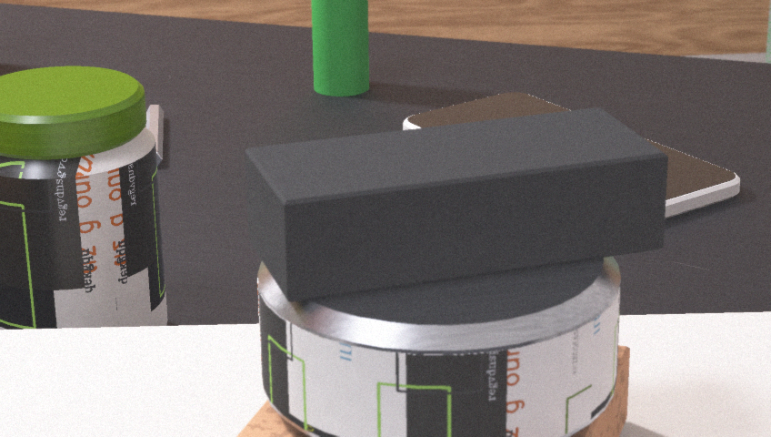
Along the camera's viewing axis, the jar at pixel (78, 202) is 0.551 metres out.
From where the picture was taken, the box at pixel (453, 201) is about 0.372 metres away.
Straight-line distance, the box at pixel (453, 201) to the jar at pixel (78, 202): 0.213 metres.
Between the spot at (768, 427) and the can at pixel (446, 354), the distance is 0.116 metres.
